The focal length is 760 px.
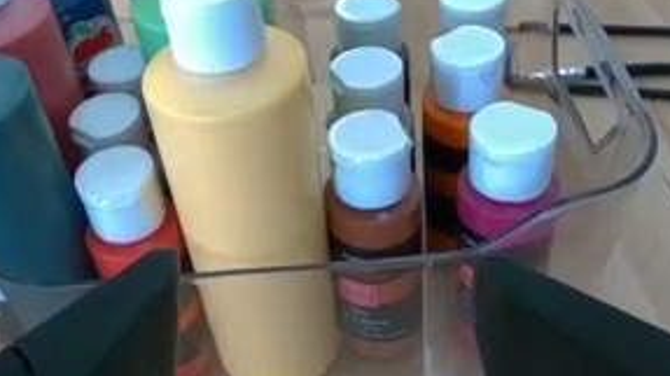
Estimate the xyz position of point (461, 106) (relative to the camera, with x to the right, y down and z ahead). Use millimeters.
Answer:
(45, -30, 279)

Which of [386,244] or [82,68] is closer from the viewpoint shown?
[386,244]

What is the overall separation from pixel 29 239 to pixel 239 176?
0.248ft

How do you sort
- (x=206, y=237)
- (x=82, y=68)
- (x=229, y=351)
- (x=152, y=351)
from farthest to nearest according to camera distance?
1. (x=82, y=68)
2. (x=229, y=351)
3. (x=206, y=237)
4. (x=152, y=351)

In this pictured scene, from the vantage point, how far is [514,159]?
237 millimetres

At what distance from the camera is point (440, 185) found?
281 mm

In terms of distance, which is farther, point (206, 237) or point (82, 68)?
point (82, 68)

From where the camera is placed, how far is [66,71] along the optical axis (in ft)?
0.895

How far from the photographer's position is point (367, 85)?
0.881 feet

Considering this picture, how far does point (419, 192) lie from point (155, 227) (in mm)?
89

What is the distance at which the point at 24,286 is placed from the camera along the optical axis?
22.0 centimetres

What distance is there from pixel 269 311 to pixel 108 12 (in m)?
0.151

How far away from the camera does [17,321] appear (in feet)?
0.780

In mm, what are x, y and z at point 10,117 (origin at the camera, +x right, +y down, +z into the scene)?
(-96, -21, 214)

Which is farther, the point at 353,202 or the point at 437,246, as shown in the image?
the point at 437,246

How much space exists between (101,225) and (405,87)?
122 millimetres

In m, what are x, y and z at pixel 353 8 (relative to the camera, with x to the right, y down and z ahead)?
(0.007, -0.073, 0.305)

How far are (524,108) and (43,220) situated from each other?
15.9 cm

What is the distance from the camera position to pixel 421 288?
9.71 inches

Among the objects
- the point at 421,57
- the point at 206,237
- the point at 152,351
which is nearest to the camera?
the point at 152,351

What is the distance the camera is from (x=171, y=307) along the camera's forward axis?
99 millimetres

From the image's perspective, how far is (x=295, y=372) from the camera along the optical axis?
0.283 meters

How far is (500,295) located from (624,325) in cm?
1.7
